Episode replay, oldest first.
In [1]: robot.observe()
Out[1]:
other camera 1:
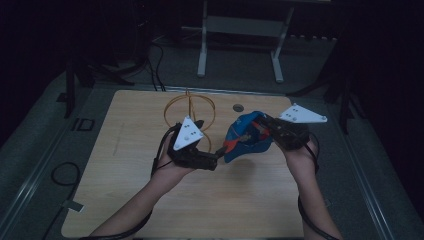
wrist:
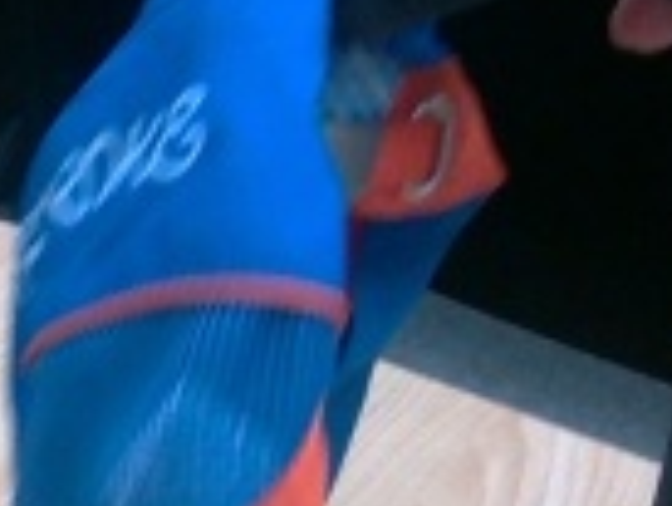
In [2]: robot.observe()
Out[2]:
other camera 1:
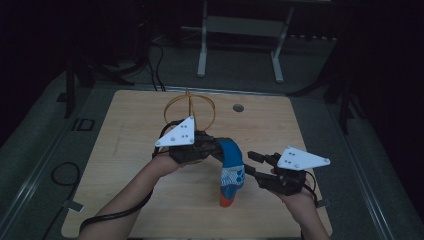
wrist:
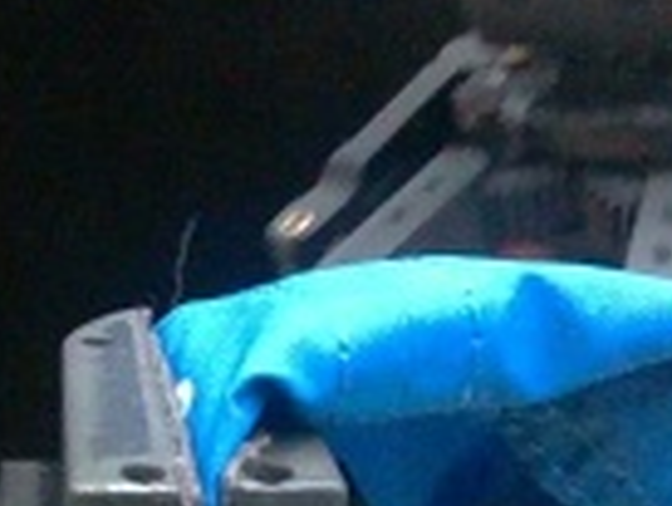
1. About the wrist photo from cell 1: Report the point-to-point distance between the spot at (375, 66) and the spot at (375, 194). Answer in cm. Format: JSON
{"value_cm": 2.4}
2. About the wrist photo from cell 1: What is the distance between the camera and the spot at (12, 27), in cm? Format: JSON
{"value_cm": 146.8}
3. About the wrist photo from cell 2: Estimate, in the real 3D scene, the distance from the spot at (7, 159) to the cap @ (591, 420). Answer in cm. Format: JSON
{"value_cm": 117.3}
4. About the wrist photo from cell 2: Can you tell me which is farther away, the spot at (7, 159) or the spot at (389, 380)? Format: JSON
{"value": "spot at (7, 159)"}
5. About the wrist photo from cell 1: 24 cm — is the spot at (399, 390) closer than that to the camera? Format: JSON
{"value": false}
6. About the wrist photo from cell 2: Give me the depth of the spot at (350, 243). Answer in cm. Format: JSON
{"value_cm": 20.8}
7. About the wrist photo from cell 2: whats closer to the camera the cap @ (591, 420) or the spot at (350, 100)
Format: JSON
{"value": "cap @ (591, 420)"}
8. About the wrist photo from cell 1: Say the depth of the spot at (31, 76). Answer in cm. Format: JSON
{"value_cm": 148.7}
